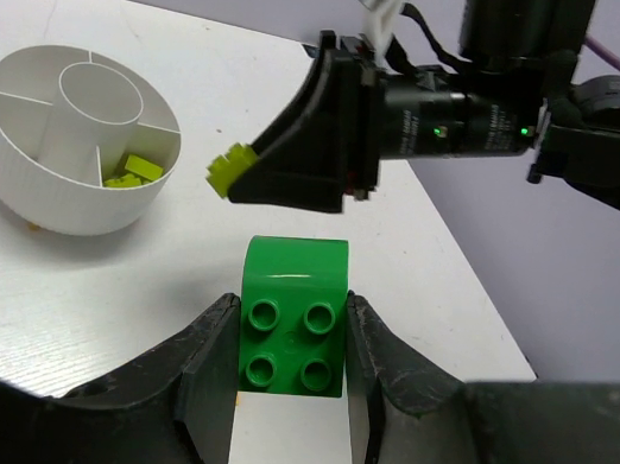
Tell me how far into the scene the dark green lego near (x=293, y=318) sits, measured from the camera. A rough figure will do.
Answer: Somewhere near 14 cm.
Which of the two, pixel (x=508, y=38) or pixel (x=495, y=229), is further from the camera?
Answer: Farther: pixel (x=495, y=229)
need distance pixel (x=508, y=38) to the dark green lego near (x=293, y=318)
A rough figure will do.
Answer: Best guess: 23 cm.
